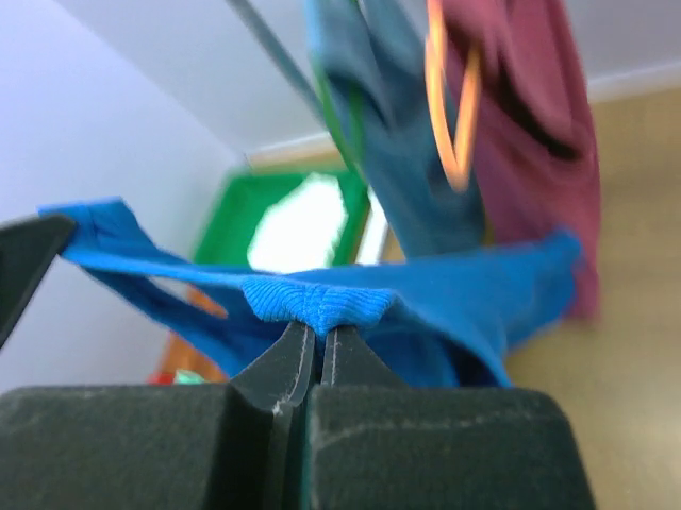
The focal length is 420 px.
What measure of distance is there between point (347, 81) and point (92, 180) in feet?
2.162

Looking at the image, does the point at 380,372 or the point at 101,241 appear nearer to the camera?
the point at 380,372

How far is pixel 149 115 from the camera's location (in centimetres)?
87.8

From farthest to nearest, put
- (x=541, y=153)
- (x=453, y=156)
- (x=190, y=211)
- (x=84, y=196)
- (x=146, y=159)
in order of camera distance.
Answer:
(x=190, y=211)
(x=146, y=159)
(x=84, y=196)
(x=541, y=153)
(x=453, y=156)

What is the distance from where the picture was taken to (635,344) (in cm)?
46.3

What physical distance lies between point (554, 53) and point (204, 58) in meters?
0.632

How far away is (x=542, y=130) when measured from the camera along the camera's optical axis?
0.366 metres

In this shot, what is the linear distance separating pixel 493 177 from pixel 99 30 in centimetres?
80.7

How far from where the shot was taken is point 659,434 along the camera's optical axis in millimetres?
421

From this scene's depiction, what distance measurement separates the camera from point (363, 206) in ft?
2.477

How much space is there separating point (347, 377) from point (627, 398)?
1.618 feet

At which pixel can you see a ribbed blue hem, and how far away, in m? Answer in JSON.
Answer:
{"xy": [320, 301], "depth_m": 0.120}

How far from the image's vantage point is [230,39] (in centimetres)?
73.4

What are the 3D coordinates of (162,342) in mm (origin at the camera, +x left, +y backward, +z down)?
(386, -887, 182)

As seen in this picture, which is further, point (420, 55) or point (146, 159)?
point (146, 159)

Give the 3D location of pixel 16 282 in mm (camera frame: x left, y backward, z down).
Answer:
(176, -222, 13)

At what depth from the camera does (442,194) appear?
49.4cm

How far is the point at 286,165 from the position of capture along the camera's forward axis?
95.1 centimetres
